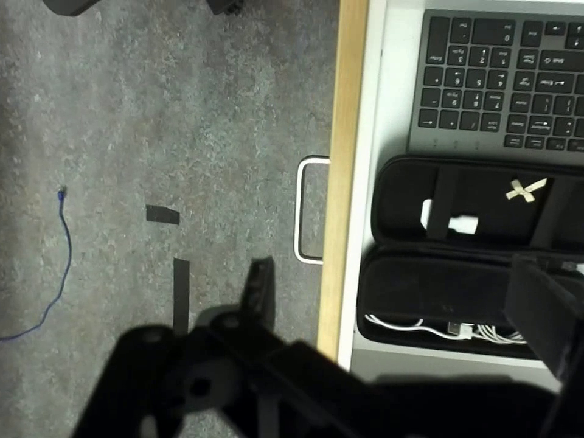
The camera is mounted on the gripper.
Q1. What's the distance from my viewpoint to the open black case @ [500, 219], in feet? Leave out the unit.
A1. 1.4

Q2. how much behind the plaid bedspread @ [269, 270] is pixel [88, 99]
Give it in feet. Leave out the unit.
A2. Not in view

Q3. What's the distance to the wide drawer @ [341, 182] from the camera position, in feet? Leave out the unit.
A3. 1.1

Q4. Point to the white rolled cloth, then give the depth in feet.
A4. Not found

